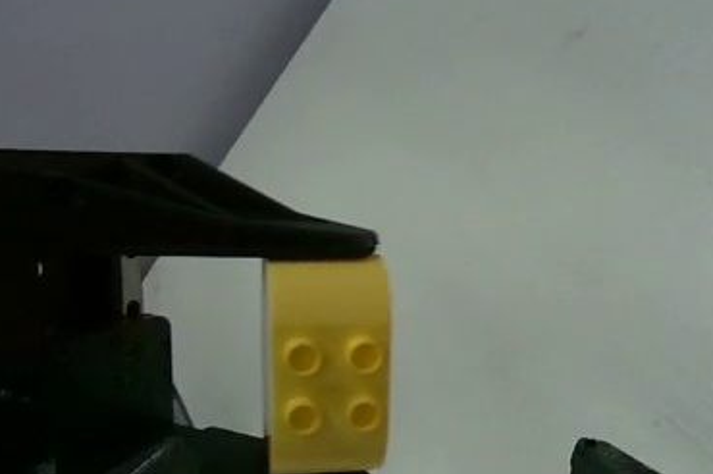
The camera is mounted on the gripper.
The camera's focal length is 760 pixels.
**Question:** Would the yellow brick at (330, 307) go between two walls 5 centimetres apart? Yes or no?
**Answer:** Yes

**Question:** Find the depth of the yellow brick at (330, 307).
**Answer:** In this image, the depth of the yellow brick at (330, 307) is roughly 19.6 centimetres.

